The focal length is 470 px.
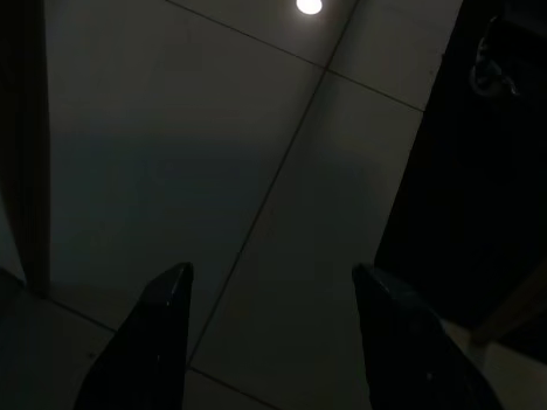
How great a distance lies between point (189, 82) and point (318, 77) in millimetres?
251

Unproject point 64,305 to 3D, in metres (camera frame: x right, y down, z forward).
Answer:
(-0.322, 0.155, 0.696)

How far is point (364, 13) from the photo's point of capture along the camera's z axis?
1017 millimetres

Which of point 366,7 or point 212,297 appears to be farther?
point 366,7

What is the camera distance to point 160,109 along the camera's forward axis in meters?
0.865

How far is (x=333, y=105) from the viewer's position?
924 millimetres

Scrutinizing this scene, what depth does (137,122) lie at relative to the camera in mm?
841

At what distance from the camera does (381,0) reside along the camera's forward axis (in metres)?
1.038

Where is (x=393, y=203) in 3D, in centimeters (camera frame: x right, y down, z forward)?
(21.5, -0.1, 86.5)

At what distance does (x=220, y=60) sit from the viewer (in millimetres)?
919

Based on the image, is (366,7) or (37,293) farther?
(366,7)

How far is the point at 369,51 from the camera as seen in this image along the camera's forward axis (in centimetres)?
98.3

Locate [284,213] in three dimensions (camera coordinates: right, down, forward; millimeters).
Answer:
(18, 15, 824)

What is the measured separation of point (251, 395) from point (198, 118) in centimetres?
49.3

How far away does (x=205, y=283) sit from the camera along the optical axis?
75.2 centimetres

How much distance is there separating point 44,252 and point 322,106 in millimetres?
575

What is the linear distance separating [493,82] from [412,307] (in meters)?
1.033

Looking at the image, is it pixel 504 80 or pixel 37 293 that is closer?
pixel 37 293

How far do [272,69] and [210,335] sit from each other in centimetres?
52.3

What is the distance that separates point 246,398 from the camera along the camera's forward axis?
0.689 meters

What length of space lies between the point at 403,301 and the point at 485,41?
1.046 metres
